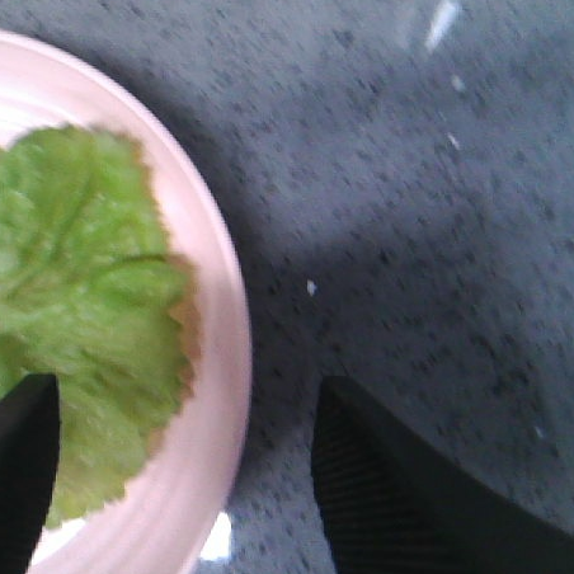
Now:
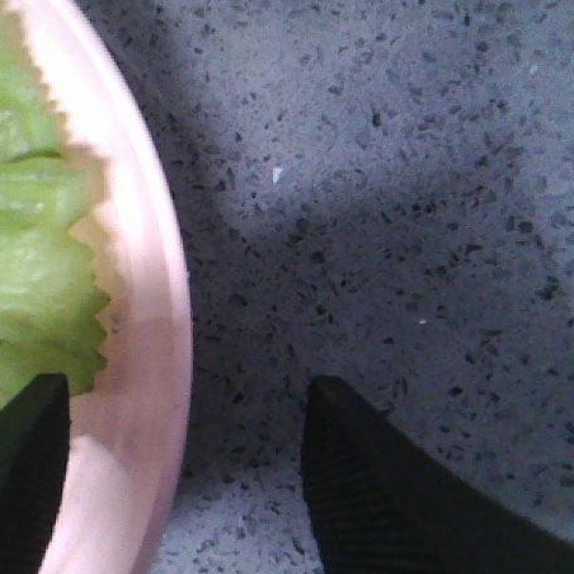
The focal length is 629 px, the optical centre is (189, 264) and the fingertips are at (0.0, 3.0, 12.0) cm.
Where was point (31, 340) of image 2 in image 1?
[128, 386]
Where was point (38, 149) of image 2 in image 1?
[148, 253]
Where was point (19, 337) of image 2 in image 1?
[120, 382]
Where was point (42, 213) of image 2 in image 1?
[150, 296]
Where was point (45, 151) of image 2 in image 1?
[153, 255]
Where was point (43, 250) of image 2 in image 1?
[147, 322]
